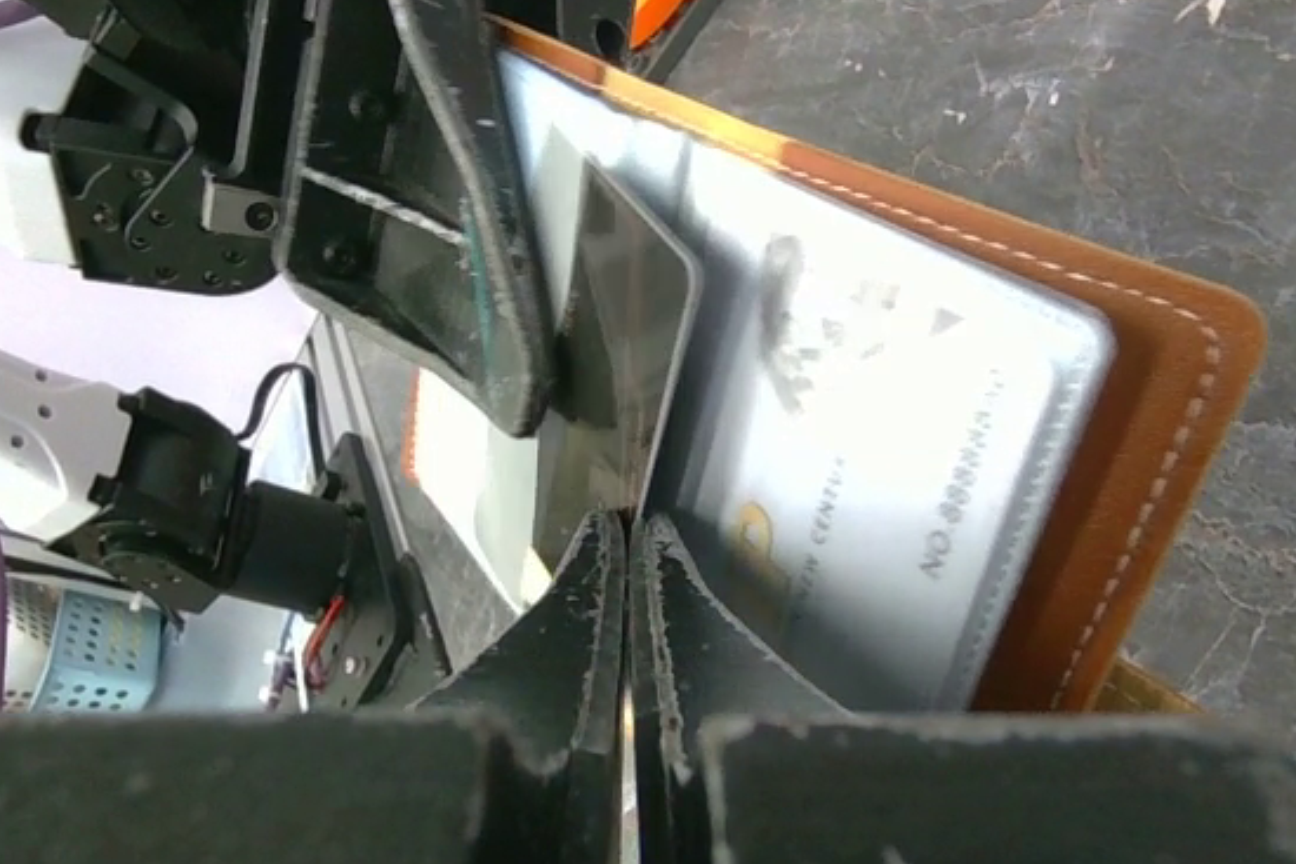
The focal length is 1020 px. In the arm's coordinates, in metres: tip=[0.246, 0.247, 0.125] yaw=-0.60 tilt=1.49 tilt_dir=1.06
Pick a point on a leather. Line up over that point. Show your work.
Leather: at (1184, 318)
Where the gripper would land: (1071, 688)
Error right in the image ≈ 0.082 m
Error up in the image ≈ -0.014 m (measured in the arm's xy plane; from this camera angle, the point appears above the landing spot)
Image right, in the arm's axes = (cos(yaw), sin(yaw)) = (cos(-0.60), sin(-0.60)) = (0.825, -0.565)
Image up, in the arm's axes = (-sin(yaw), cos(yaw)) = (0.565, 0.825)
Move = error right × image right + error up × image up = 0.082 × (0.825, -0.565) + (-0.014) × (0.565, 0.825) = (0.060, -0.058) m
Target = tip + move = (0.246, 0.247) + (0.060, -0.058) = (0.306, 0.189) m
Distance to move = √(0.060² + (-0.058)²) = 0.083 m
Lined up before the move (within 0.02 m)? 0.083 ≥ 0.02, so no
